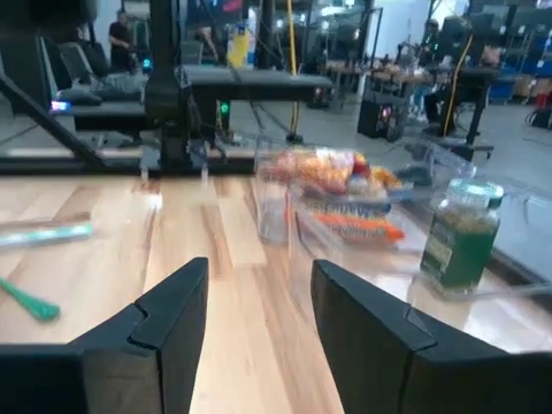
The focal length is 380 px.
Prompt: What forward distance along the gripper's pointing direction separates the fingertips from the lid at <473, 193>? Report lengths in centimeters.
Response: I'd say 20.0 cm.

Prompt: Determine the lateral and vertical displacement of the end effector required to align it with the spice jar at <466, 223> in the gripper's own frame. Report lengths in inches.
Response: Move the gripper 7.3 in right and 2.6 in down.

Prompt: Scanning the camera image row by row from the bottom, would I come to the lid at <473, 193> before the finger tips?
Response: No.

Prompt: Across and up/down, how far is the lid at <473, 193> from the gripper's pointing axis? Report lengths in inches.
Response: The sideways and vertical offset from the gripper's axis to the lid at <473, 193> is 7.6 in right and 1.7 in down.

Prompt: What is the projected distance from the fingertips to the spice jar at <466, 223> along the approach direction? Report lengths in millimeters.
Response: Around 191 mm forward.

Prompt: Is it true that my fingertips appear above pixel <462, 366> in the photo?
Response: Yes.

